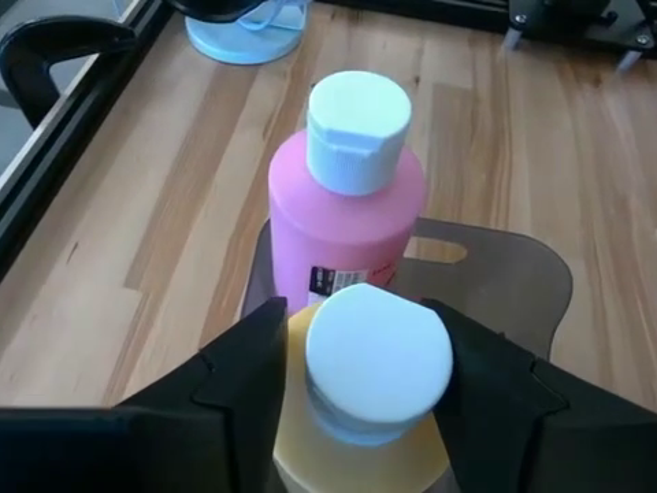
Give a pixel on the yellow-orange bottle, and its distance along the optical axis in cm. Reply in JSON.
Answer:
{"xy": [345, 445], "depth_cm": 9.4}

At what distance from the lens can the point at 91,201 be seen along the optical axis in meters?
0.293

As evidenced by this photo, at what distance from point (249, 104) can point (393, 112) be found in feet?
0.863

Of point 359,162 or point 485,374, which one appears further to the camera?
point 359,162

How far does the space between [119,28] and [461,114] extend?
0.915 feet

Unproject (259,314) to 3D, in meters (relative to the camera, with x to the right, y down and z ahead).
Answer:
(-0.015, 0.014, 0.093)

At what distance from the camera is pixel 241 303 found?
0.866 feet

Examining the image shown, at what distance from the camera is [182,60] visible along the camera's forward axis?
0.375 metres

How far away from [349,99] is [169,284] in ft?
0.628

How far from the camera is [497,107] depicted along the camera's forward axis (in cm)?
37.5

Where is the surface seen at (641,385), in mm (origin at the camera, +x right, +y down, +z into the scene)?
(180, 80, 258)

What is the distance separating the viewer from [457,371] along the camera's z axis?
0.266 ft

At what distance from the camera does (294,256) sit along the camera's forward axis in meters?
0.143

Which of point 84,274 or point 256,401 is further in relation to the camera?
point 84,274

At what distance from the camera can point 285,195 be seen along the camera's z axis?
13.2cm

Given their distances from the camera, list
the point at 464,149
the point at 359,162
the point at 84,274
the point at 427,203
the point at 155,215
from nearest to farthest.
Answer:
1. the point at 359,162
2. the point at 84,274
3. the point at 155,215
4. the point at 427,203
5. the point at 464,149

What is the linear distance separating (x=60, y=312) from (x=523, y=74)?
411 millimetres

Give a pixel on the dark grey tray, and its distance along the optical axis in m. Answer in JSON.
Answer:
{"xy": [518, 267], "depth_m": 0.213}

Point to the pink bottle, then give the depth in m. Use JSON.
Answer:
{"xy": [345, 225], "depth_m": 0.126}

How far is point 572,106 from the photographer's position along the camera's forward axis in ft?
1.258
